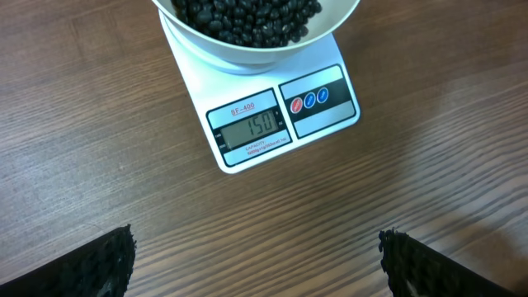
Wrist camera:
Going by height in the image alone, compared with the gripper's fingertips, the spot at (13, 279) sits lower.
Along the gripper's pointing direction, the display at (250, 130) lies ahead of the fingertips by 162 mm.
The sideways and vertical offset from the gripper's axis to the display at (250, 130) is 13 mm left and 22 mm down.
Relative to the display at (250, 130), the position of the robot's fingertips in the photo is lower.
